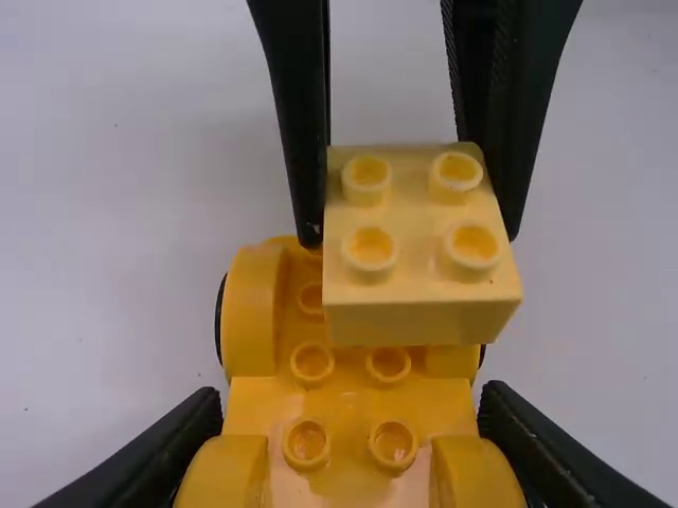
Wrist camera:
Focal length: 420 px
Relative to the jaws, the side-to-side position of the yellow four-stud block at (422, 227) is 13 mm right.
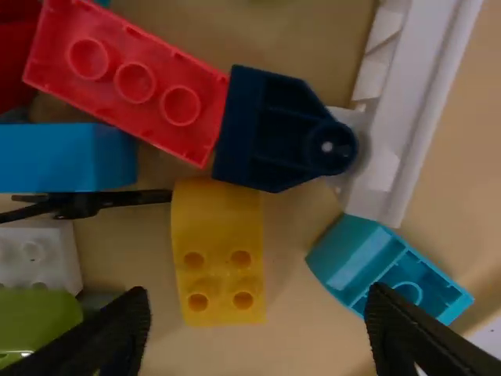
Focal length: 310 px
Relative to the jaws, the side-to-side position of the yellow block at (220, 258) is 13 mm left.
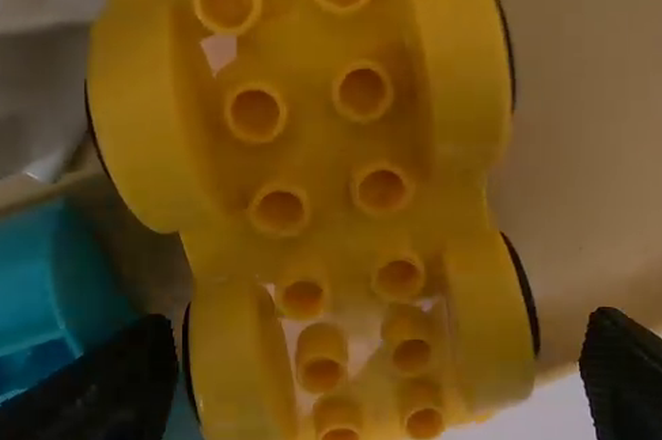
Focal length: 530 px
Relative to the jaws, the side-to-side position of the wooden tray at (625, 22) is 48 mm right.
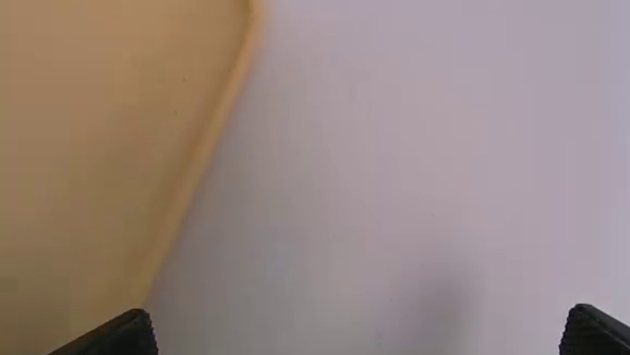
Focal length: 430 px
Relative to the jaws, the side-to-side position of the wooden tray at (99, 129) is 70 mm left.
